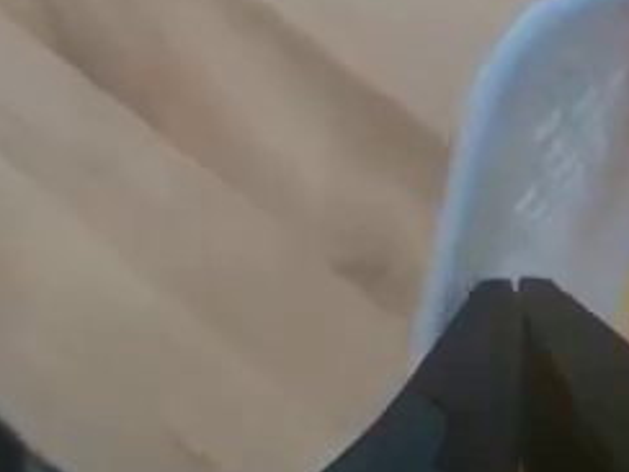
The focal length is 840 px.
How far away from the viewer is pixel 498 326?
8.9 cm

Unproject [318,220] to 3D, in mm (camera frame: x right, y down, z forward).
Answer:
(2, -4, 221)

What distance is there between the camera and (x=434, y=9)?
181 millimetres

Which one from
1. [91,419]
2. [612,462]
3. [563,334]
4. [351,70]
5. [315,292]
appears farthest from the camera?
[91,419]

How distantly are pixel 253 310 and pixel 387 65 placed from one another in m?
0.09

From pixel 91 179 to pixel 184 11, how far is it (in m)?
0.07

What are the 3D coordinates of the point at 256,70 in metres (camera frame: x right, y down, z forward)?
(-0.014, -0.042, 0.213)

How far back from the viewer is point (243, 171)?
0.23 metres

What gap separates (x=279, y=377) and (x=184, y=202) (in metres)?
0.06

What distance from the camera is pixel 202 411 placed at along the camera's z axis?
0.27m

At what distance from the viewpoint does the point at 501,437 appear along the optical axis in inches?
2.57

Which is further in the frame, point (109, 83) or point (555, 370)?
point (109, 83)

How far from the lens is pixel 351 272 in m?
0.22

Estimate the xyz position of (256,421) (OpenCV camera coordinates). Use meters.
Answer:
(-0.016, 0.055, 0.262)

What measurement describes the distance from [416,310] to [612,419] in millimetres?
147

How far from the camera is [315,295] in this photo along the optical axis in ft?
0.76

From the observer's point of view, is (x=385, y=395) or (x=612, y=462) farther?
(x=385, y=395)

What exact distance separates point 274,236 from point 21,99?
0.301ft

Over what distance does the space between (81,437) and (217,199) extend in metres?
0.12

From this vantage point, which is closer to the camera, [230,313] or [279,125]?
[279,125]

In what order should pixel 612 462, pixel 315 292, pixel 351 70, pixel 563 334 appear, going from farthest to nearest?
pixel 315 292, pixel 351 70, pixel 563 334, pixel 612 462

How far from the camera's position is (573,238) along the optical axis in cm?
17.4

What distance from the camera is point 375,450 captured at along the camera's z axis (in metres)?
0.07
